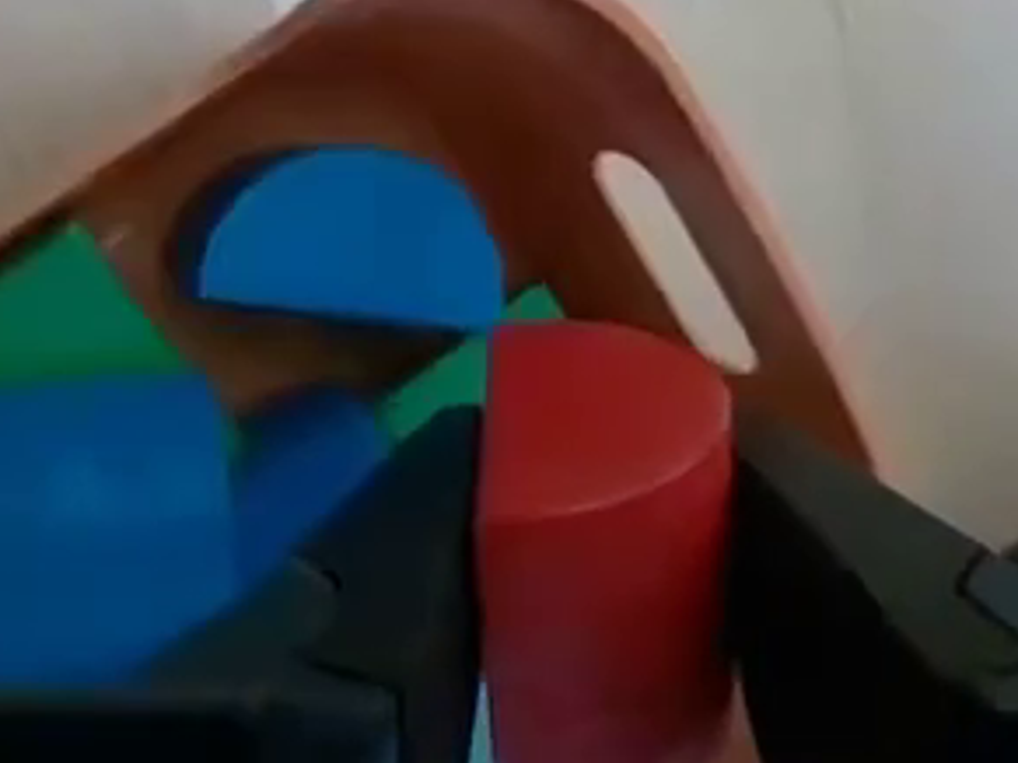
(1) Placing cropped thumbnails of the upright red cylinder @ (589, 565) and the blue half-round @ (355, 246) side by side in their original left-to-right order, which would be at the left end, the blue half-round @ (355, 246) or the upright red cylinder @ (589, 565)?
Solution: The blue half-round.
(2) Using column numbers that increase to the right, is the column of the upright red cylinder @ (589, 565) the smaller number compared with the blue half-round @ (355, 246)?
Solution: No.
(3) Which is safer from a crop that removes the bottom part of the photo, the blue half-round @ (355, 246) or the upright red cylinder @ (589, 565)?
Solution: The blue half-round.
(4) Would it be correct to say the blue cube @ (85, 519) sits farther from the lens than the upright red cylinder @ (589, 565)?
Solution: Yes.
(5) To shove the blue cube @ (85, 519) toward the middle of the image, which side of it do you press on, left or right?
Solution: Left.
